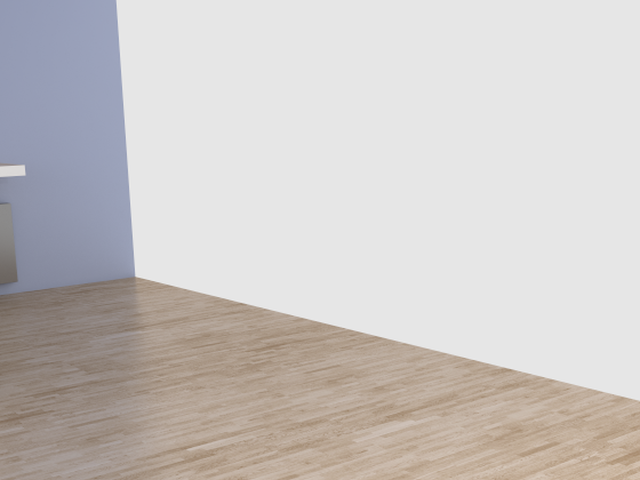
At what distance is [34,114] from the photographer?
265 inches

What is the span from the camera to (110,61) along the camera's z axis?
23.0ft

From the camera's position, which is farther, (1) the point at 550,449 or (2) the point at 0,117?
(2) the point at 0,117

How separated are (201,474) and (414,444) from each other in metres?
0.74

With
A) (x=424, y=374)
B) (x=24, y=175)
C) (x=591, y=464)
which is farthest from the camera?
(x=24, y=175)

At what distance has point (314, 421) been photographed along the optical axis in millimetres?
3776

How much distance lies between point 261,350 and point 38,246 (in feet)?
8.15

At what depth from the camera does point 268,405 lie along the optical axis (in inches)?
158

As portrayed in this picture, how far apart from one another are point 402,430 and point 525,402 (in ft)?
1.87

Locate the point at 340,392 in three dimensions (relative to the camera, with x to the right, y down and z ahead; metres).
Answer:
(0.08, 0.63, 4.14)

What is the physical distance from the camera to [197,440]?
11.8ft

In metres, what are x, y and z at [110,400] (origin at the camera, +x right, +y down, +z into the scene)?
(-0.85, 0.65, 4.17)

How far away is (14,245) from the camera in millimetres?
6631

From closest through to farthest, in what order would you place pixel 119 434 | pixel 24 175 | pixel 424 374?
pixel 119 434
pixel 424 374
pixel 24 175

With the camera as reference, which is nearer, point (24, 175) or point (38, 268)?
point (24, 175)

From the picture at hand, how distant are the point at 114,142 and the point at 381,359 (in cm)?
317

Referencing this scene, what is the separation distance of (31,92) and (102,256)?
46.1 inches

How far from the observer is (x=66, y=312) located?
19.8 ft

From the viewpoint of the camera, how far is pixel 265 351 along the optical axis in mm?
4898

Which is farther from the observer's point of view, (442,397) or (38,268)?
(38,268)

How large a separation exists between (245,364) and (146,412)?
30.2 inches

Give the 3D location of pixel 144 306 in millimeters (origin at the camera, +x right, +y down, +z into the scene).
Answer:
(-1037, 401, 6123)

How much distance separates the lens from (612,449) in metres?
3.32
